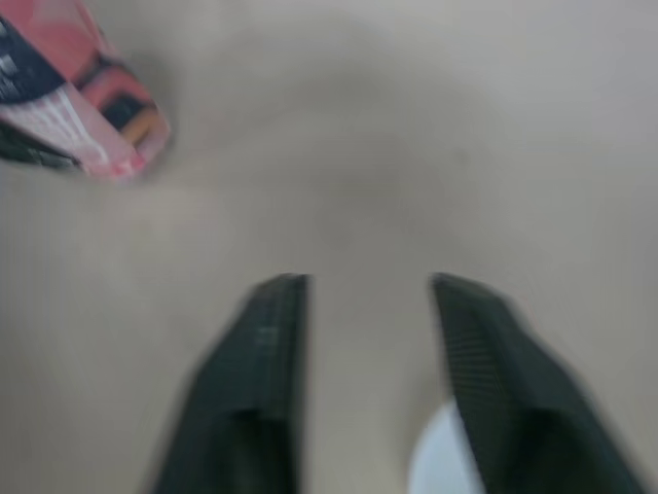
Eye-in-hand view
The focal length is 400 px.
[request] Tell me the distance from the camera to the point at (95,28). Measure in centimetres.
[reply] Depth: 17.2 centimetres.
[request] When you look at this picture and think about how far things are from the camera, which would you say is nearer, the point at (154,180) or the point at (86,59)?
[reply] the point at (86,59)
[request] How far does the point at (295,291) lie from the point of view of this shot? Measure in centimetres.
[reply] Close to 8.3 centimetres.
